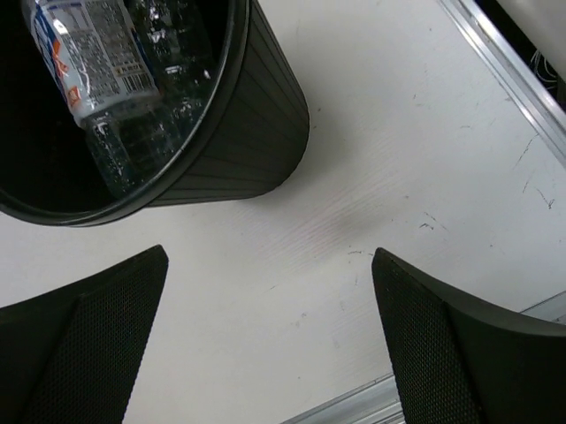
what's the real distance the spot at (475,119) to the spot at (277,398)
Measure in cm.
roughly 41.4 centimeters
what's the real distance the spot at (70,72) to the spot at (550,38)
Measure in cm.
roughly 44.4 centimeters
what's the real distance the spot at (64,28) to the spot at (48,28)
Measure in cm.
roughly 1.0 centimeters
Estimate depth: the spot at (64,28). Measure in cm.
roughly 22.9 centimeters
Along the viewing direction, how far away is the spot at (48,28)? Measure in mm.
roughly 229 millimeters
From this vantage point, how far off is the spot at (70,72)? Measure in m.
roughly 0.234 meters
